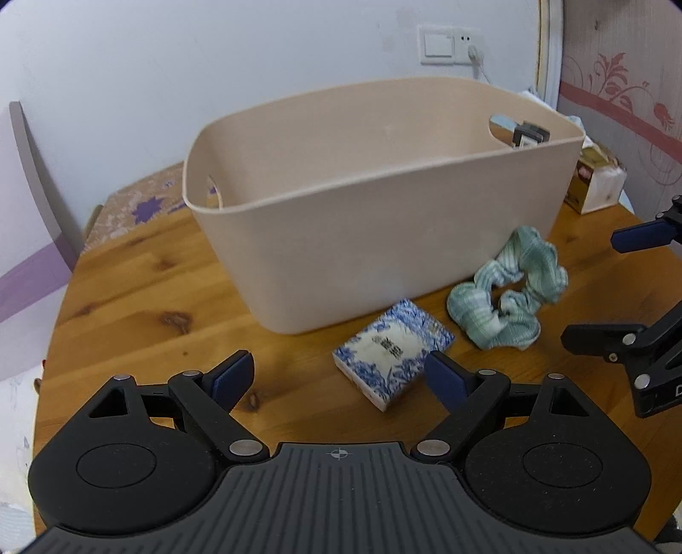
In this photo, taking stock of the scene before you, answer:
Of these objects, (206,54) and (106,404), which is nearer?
(106,404)

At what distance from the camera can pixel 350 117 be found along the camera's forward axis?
1.006 feet

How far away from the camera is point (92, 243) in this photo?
372 millimetres

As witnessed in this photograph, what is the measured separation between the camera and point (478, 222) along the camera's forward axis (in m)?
0.180

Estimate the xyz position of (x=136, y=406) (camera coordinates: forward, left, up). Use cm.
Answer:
(7.1, 5.8, -3.6)

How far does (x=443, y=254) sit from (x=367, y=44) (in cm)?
51.9

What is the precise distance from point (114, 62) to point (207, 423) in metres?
0.601

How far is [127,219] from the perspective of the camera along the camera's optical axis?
15.65 inches

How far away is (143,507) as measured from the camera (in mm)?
37

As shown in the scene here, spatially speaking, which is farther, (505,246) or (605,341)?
(505,246)

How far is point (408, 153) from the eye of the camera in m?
0.352

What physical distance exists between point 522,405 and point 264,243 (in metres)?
0.128

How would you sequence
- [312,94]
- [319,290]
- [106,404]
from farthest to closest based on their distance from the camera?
[312,94], [319,290], [106,404]

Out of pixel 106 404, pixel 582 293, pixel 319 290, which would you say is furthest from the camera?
pixel 582 293

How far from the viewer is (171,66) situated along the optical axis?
0.393 meters

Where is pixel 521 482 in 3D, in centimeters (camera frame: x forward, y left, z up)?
(4.4, -3.5, -3.9)

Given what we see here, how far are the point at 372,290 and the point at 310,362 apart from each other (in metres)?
0.065

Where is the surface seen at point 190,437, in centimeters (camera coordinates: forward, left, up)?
(6.0, 3.4, -3.6)

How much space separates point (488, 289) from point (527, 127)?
4.96 inches

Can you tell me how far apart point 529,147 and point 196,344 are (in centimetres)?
27.0

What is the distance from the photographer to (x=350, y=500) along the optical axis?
4.6 cm

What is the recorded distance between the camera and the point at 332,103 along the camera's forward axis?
0.954 feet

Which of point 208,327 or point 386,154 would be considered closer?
point 208,327
